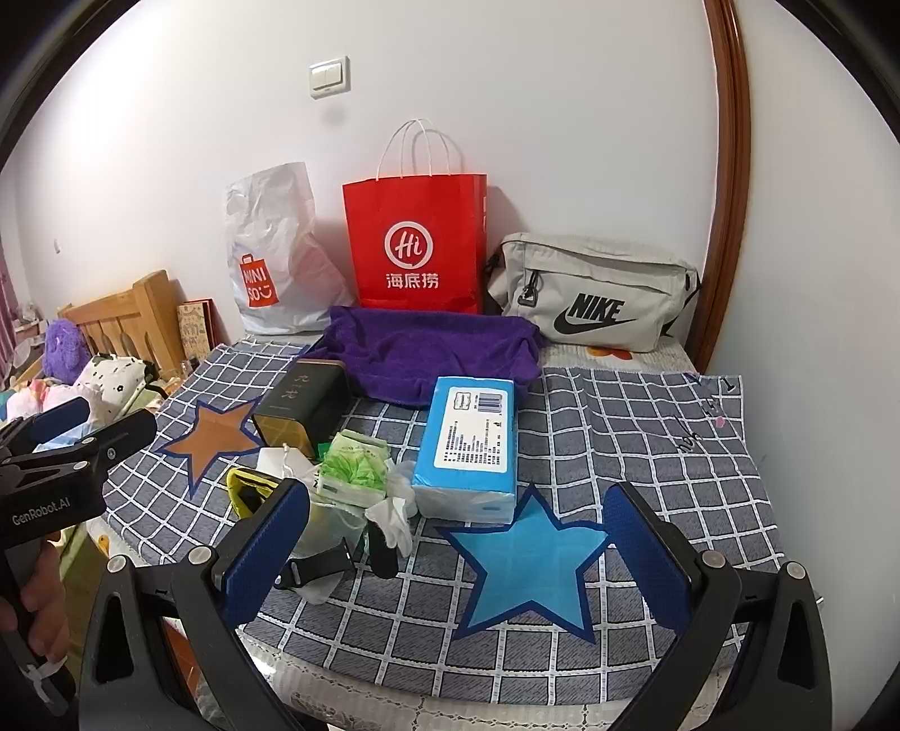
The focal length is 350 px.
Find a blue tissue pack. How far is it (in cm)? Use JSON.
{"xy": [464, 478], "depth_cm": 28.6}
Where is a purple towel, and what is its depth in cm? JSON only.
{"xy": [395, 353], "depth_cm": 55.0}
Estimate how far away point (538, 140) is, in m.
0.509
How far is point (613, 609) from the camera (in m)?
0.222
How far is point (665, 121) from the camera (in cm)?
42.7
